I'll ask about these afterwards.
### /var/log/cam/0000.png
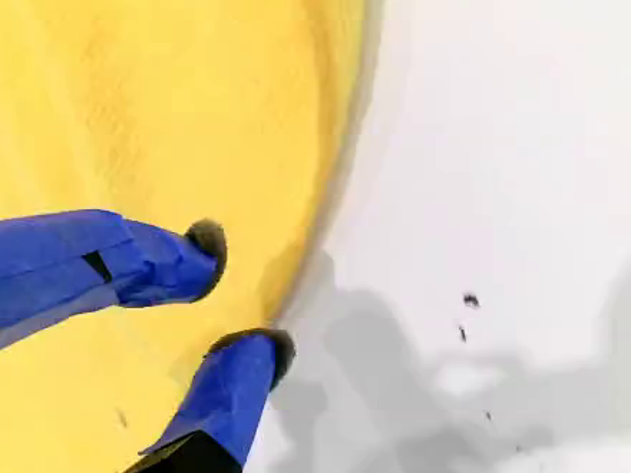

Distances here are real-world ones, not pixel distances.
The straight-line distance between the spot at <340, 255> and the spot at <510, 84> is 0.058 m.
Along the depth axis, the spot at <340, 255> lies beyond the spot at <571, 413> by 0.026 m.
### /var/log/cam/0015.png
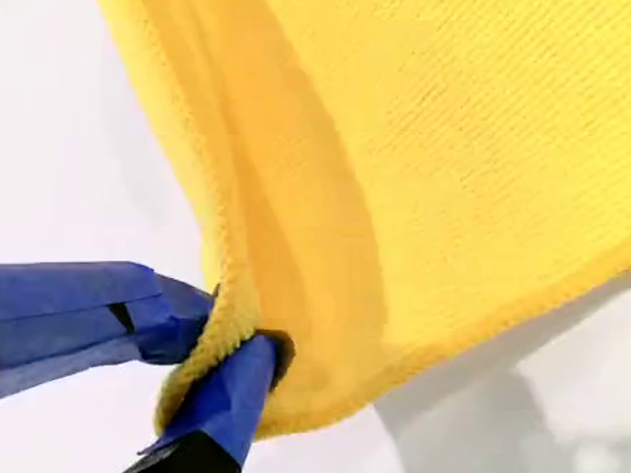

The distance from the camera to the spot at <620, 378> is 0.152 m.
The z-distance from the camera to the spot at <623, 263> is 0.135 m.
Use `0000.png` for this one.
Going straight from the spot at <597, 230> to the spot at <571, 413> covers 0.041 m.
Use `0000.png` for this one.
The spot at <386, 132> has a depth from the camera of 0.153 m.
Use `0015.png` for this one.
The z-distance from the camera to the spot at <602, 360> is 0.154 m.
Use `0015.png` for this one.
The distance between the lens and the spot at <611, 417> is 0.154 m.
